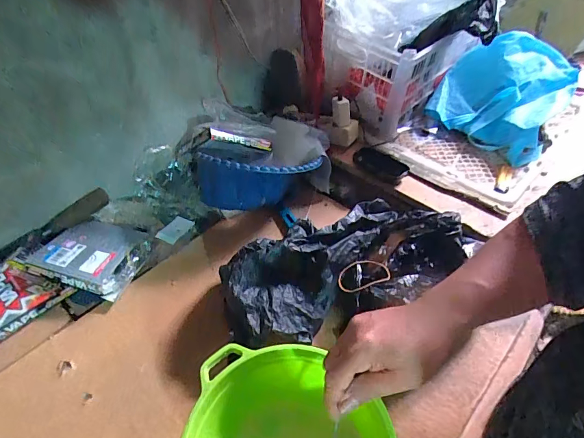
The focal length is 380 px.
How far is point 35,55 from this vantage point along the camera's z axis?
53.7 centimetres

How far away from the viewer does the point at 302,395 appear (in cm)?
47.8

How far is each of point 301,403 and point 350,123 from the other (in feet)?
1.829

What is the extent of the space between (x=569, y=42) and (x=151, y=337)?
4.135 ft

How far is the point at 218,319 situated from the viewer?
1.891ft

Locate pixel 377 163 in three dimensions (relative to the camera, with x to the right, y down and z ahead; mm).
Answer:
(165, -106, 737)

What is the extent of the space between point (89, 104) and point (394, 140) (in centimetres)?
59.2

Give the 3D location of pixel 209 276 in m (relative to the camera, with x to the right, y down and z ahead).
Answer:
(-0.134, 0.095, 0.626)

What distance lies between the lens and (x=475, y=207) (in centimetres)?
68.7

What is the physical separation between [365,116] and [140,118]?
1.491 feet

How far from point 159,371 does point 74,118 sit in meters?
0.422

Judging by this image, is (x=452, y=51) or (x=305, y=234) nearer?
(x=305, y=234)

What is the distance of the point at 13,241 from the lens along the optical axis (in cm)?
65.3

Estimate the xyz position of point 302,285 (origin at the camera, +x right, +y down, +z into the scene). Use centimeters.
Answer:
(1.6, 10.3, 59.6)

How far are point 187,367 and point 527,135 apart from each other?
754 millimetres

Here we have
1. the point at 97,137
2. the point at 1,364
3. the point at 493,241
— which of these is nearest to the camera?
the point at 493,241

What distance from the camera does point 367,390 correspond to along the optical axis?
35.1cm

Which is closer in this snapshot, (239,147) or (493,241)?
(493,241)

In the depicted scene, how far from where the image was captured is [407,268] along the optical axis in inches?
23.05

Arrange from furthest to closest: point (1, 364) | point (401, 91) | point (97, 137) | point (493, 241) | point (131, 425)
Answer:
1. point (401, 91)
2. point (97, 137)
3. point (1, 364)
4. point (131, 425)
5. point (493, 241)

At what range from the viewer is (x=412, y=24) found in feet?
2.626

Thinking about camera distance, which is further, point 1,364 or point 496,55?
point 496,55

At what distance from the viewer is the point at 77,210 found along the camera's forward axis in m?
0.706
